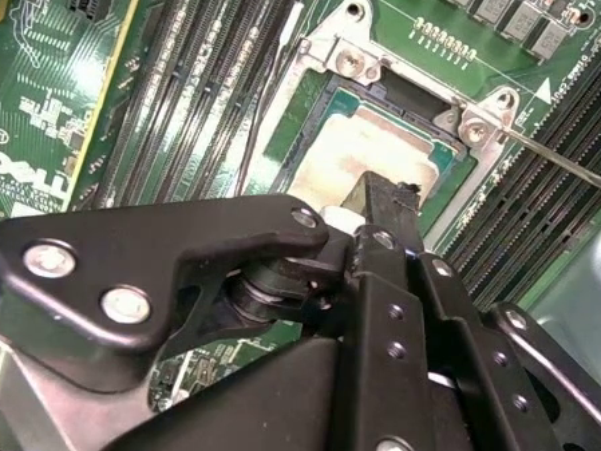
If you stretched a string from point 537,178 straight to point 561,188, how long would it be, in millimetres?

10 millimeters

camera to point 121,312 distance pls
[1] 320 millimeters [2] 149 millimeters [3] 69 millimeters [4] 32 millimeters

3

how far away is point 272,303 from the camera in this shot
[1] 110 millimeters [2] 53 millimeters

1

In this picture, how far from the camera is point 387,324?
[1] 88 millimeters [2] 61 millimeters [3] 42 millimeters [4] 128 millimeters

1

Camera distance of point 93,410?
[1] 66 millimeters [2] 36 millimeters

1

